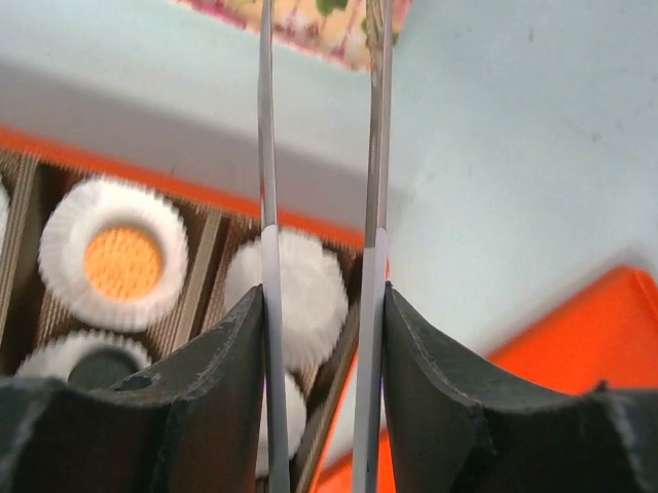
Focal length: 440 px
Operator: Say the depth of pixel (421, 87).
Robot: 30.2 cm.
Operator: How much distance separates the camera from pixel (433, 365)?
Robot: 8.4 cm.
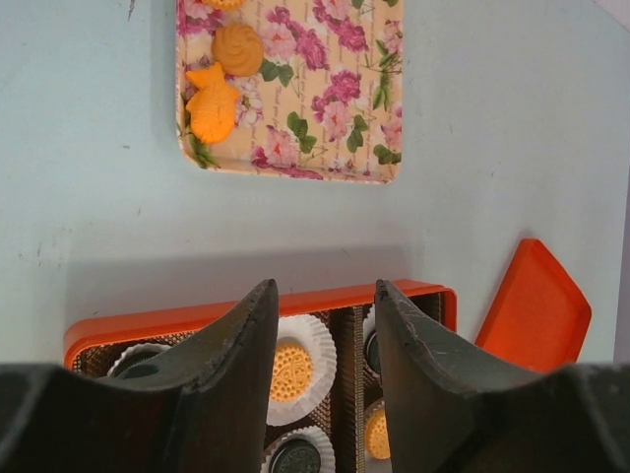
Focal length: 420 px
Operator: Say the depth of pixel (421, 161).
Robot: 44.9 cm.
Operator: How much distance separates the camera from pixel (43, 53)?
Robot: 27.8 cm.
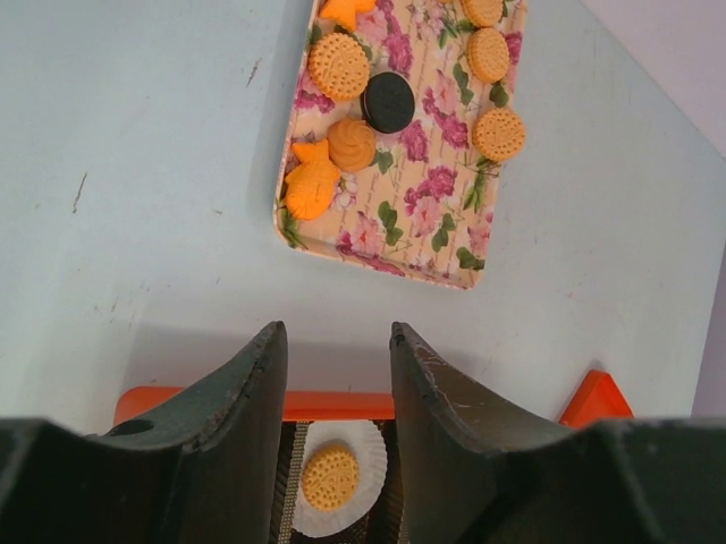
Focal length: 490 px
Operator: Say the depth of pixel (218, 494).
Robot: 6.4 cm.
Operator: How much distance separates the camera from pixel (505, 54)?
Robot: 45.7 cm.
